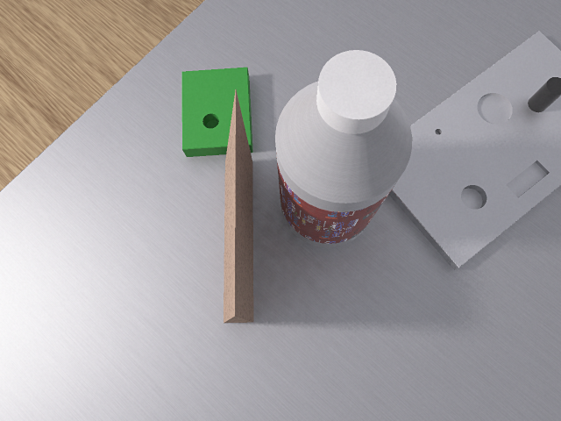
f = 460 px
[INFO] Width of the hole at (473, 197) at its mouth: 2 centimetres
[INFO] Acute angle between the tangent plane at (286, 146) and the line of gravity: 32 degrees
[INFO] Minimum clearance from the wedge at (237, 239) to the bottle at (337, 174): 2 centimetres
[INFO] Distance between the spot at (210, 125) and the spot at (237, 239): 14 centimetres
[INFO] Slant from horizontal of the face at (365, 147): 58 degrees
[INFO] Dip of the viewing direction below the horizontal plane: 75 degrees
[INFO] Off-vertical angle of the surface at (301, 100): 32 degrees
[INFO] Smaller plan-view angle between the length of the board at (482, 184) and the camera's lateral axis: 37 degrees
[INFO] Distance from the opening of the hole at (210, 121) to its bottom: 1 centimetre
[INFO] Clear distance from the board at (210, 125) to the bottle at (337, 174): 3 centimetres
